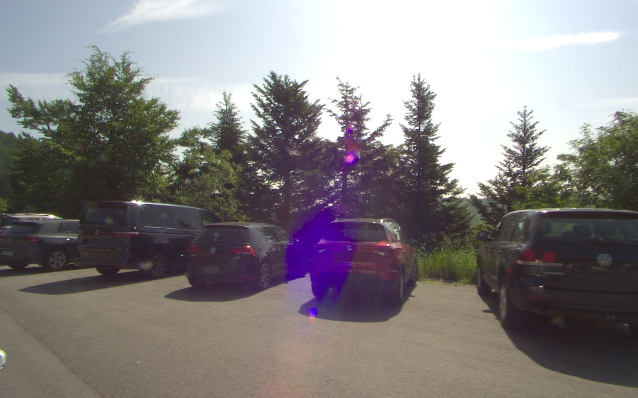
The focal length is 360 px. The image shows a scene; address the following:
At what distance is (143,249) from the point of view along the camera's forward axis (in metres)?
8.85

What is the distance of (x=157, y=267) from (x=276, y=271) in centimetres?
323

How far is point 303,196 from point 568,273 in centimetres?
1145

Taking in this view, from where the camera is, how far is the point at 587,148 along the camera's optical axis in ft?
34.2

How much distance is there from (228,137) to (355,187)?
370 inches

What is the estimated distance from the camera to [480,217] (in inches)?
839

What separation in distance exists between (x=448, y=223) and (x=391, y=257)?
474 inches

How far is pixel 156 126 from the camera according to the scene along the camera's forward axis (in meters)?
18.0

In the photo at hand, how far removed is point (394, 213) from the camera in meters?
19.1

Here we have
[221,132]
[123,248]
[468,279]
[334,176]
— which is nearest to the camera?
[123,248]

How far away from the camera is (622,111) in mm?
9246

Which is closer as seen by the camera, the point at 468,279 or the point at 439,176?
the point at 468,279

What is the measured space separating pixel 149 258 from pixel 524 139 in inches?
656

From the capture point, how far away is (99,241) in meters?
8.79

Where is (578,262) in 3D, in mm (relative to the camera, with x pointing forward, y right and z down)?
(4272, 3115, 735)

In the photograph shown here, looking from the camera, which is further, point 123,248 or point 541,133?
point 541,133

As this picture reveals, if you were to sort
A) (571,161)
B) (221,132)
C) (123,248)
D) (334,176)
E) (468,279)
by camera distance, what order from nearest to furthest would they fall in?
(123,248)
(468,279)
(571,161)
(334,176)
(221,132)

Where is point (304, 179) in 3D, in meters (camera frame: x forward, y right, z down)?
(14.78, -0.56, -0.75)

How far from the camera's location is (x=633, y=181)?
355 inches

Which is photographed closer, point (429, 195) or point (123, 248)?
point (123, 248)

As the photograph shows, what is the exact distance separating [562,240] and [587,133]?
8265 millimetres

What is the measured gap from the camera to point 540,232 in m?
4.57

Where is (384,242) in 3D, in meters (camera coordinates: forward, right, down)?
(6.31, 1.15, 0.74)
